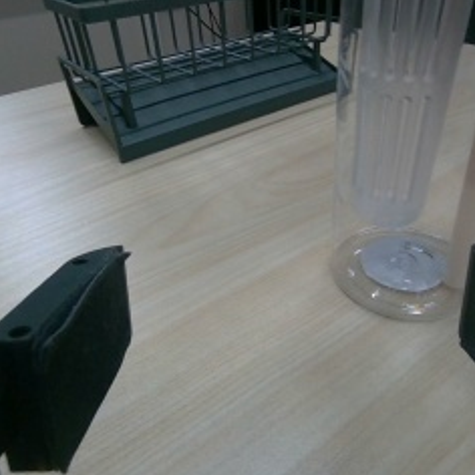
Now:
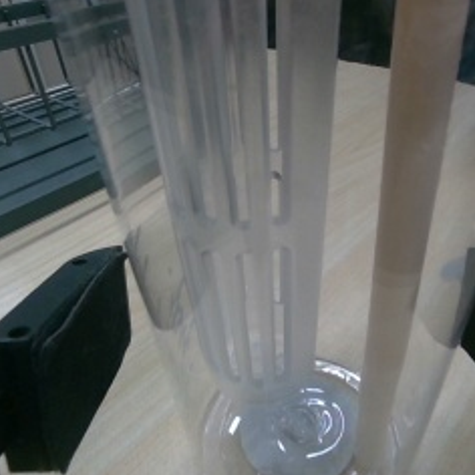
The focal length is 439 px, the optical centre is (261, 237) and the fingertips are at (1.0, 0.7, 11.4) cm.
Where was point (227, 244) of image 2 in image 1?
[396, 90]
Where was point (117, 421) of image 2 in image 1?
[279, 247]
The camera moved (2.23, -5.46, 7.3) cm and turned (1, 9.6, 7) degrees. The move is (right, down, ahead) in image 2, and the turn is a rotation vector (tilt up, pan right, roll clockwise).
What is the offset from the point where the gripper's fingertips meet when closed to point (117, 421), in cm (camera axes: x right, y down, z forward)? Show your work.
Same point in image 1: (279, 247)
Lens distortion: small
With the camera's turn undone = (279, 247) rotated by (-1, -9.6, -7) degrees = (207, 257)
Shift in y = 257 - 421 = -164 px
Pixels from centre = 257 - 237 = 20 px
Depth = (focal length * move down - pixels from centre * move ahead) / shift = (439 * (-5.46) - 20 * 7.3) / (-164) = (-2396.94 - 146) / (-164) = -2542.94 / (-164) = 15.5 cm
Right of the camera = (x - centre x) * depth / focal length = (117 - 261) * 15.5 / 439 = -5.1 cm
Down from the camera = (y - centre y) * depth / focal length = (421 - 237) * 15.5 / 439 = 6.5 cm
Offset = (right, down, depth) - fingertips = (-5.1, 6.5, 15.5) - (1.0, 0.7, 11.4) = (-6.1, 5.8, 4.1) cm
Between the fingers? no
